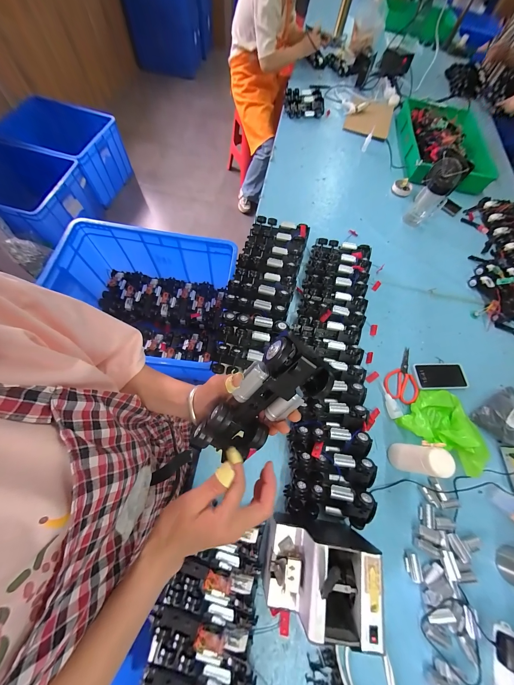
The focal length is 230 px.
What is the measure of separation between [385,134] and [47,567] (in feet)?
5.620

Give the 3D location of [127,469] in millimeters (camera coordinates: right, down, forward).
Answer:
(-144, 141, 253)

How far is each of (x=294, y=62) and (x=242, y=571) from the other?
2.110 metres

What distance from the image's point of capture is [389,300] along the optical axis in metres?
0.782

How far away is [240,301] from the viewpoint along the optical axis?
2.084ft

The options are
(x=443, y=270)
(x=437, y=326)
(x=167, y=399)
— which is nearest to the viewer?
(x=167, y=399)

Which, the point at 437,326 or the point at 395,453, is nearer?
the point at 395,453

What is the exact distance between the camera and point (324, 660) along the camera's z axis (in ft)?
1.429

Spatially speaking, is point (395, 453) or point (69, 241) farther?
point (69, 241)

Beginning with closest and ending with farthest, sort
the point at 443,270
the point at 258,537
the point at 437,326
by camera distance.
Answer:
the point at 258,537 → the point at 437,326 → the point at 443,270

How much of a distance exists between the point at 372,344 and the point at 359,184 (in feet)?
2.351

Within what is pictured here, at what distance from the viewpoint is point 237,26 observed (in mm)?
1118

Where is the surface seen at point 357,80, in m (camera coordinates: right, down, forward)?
(0.542, -1.420, 1.233)

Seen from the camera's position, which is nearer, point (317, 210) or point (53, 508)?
point (53, 508)

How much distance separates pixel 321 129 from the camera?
107.9 centimetres

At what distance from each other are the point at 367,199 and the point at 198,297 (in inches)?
31.58

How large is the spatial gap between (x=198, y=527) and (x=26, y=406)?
182mm

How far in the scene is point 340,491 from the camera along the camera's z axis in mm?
508

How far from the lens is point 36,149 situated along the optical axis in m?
1.272

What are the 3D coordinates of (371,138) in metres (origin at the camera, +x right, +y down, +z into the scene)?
(0.524, -0.934, 1.040)

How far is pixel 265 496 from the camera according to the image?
24.7 centimetres

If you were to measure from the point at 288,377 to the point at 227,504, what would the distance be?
143 mm

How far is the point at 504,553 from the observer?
530 millimetres
